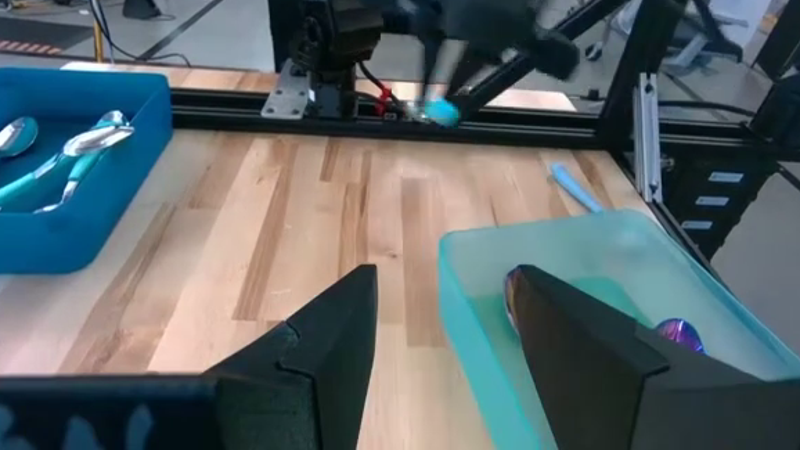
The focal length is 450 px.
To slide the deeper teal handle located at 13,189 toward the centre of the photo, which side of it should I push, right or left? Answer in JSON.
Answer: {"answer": "left"}
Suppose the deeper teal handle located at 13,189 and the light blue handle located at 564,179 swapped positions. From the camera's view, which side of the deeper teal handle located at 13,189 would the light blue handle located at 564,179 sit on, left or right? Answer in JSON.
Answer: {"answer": "left"}
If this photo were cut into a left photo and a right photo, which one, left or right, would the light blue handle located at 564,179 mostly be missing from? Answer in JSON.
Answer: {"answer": "left"}
